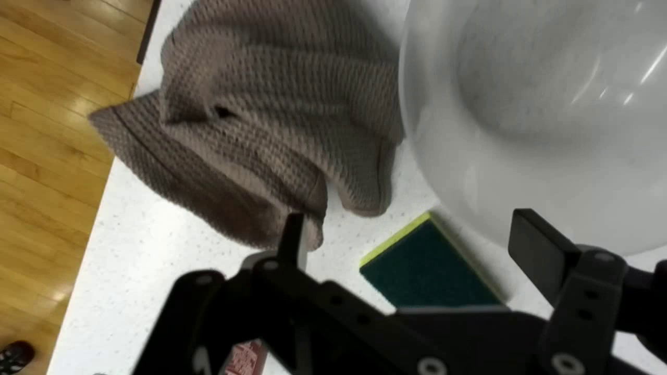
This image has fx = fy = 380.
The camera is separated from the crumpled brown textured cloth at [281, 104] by 197 millimetres.
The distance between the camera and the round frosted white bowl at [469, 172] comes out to 255 millimetres.
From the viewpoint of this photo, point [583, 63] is 244 millimetres away.
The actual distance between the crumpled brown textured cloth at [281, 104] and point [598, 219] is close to 209 millimetres.
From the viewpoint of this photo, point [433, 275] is 296 millimetres away.
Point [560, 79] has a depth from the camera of 248 millimetres.
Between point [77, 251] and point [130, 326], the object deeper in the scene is point [77, 251].
